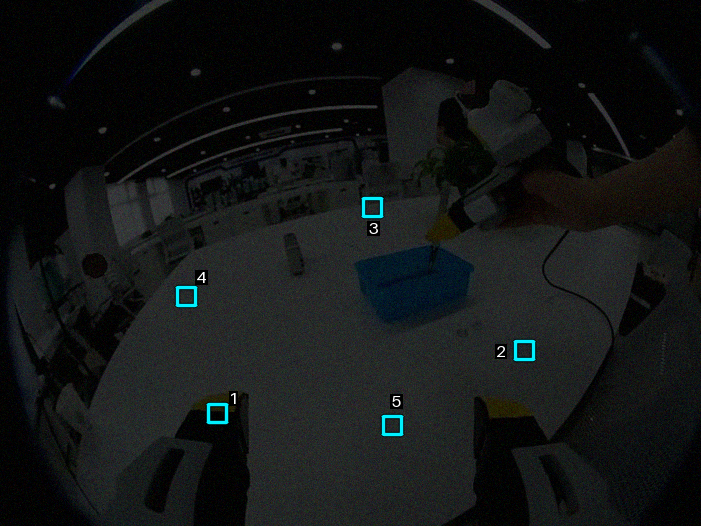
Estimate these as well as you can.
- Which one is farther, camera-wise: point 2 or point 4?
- Point 4
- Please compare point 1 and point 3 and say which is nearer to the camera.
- Point 1
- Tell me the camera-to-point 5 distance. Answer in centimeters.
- 19.0 centimetres
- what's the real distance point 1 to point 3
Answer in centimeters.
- 108.2 centimetres
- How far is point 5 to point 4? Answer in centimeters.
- 58.9 centimetres
